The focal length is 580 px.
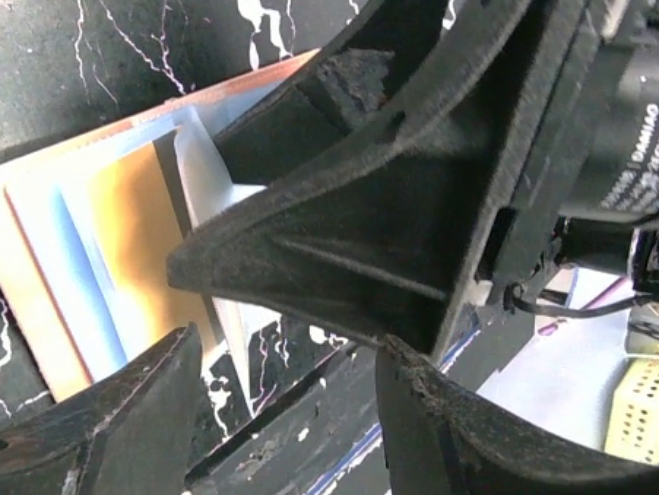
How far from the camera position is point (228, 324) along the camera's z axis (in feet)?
0.782

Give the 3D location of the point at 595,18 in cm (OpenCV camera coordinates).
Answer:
(4.7, -4.1, 10.5)

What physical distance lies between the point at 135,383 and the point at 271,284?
0.067m

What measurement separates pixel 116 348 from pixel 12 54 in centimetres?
10.1

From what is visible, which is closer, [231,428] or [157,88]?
[157,88]

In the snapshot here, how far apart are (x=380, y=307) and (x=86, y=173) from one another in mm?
102

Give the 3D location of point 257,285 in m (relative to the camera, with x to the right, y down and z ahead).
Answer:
(-0.020, 0.011, 0.162)

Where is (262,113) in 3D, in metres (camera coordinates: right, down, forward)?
(-0.023, -0.046, 0.199)

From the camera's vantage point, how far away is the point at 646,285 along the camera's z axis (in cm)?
43.9

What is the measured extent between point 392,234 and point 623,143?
60 mm

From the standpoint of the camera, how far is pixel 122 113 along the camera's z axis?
0.621ft

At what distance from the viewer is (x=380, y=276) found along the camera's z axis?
0.150 meters

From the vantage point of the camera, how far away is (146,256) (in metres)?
0.200

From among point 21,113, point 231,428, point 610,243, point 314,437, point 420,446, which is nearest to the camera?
point 420,446

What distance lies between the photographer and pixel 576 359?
62.4 cm

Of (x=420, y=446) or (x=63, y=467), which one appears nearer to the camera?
(x=63, y=467)

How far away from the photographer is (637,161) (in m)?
0.148

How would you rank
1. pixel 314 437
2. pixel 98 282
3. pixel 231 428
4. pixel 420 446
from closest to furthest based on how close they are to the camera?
pixel 420 446 → pixel 98 282 → pixel 231 428 → pixel 314 437

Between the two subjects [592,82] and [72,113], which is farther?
[72,113]

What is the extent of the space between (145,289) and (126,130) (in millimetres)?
57

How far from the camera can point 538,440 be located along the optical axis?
3.09 inches

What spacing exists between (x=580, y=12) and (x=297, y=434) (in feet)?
0.804

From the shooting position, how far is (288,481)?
299 mm
